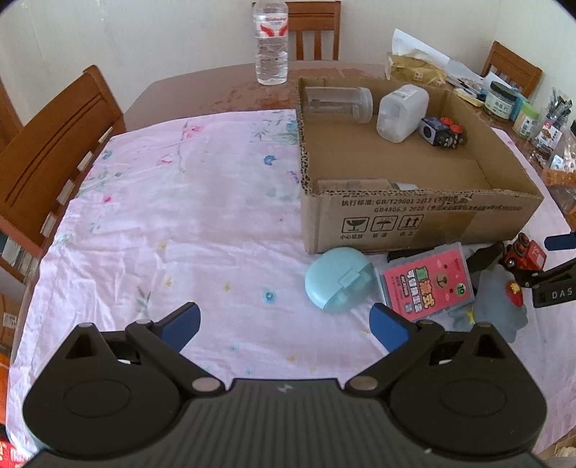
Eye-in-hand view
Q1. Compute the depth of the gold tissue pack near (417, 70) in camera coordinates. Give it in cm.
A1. 42.7 cm

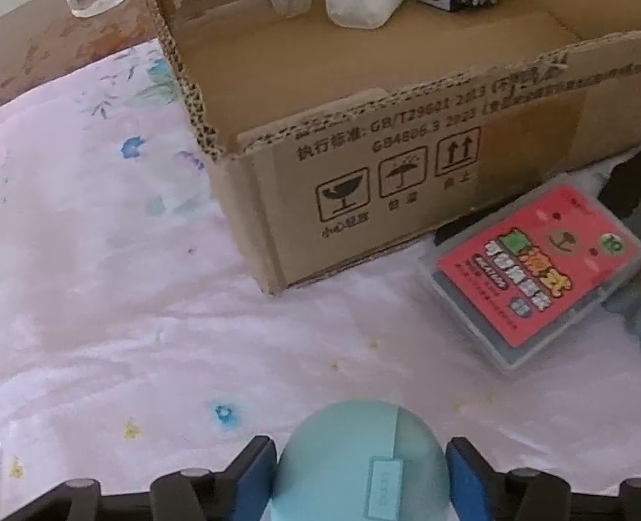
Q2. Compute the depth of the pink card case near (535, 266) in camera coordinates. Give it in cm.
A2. 18.5 cm

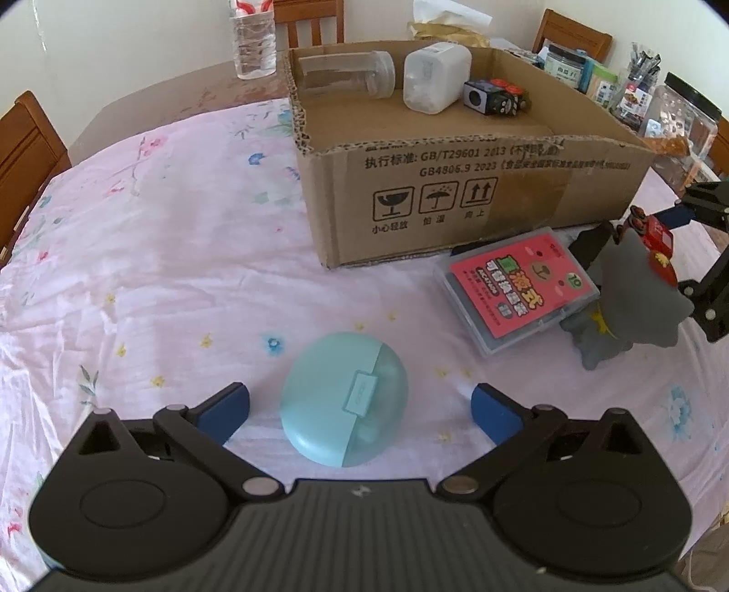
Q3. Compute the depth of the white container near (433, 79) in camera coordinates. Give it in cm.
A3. 24.6 cm

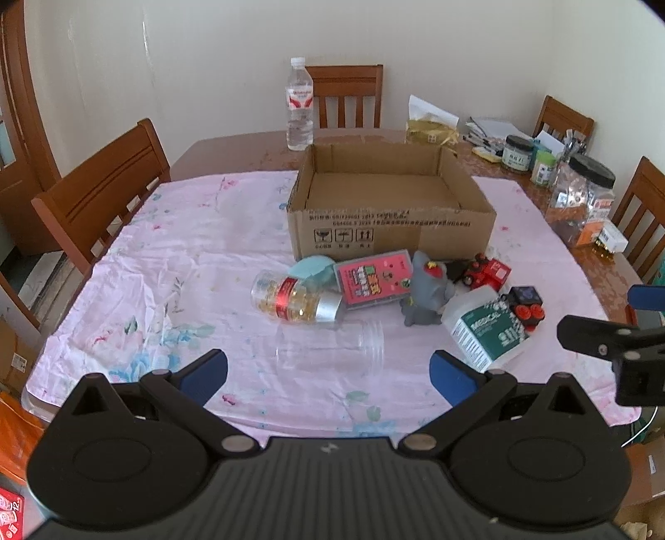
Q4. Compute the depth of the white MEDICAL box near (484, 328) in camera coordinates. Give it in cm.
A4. 25.7 cm

